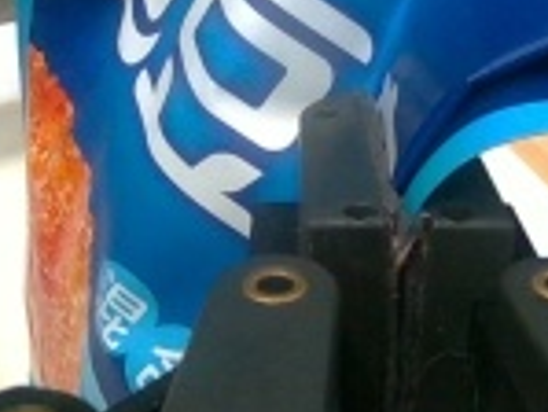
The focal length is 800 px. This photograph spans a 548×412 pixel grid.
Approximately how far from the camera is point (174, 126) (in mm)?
120

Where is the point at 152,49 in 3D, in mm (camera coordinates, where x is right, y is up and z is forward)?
(-19, 24, 122)

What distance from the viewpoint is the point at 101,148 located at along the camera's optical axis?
0.443ft

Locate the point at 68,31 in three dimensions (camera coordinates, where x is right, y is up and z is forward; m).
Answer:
(-0.035, 0.030, 0.136)

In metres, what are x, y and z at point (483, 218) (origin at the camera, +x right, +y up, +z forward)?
(0.020, -0.001, 0.078)

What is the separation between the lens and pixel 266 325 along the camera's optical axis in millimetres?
65

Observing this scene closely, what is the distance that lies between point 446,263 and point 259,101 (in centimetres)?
4.2

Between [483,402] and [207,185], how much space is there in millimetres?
54

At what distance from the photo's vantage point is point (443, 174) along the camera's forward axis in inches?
3.34

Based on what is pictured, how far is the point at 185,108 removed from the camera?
0.389ft

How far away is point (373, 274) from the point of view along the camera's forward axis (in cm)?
7.5

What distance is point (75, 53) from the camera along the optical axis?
0.135 m

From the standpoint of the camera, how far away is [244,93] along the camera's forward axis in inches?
4.40

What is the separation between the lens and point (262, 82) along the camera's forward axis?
11.0cm
